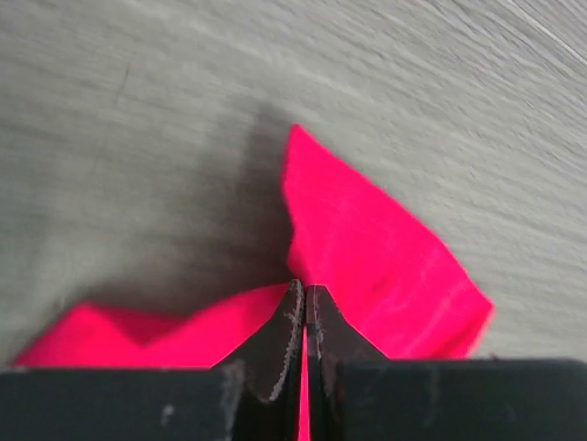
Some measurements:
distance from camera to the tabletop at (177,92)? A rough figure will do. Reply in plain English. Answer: Somewhere near 6 inches.
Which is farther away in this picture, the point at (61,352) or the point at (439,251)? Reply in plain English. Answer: The more distant is the point at (439,251).
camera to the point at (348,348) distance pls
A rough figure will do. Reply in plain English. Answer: Maybe 4 inches.
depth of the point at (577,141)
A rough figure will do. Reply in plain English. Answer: I'd estimate 10 inches.
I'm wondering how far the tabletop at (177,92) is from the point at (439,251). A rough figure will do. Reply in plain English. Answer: About 5 inches.
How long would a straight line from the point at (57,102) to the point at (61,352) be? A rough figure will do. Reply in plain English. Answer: I get 3 inches.
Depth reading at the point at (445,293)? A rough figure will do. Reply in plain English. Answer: 9 inches, roughly.
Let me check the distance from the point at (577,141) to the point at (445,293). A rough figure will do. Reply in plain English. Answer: Around 5 inches.
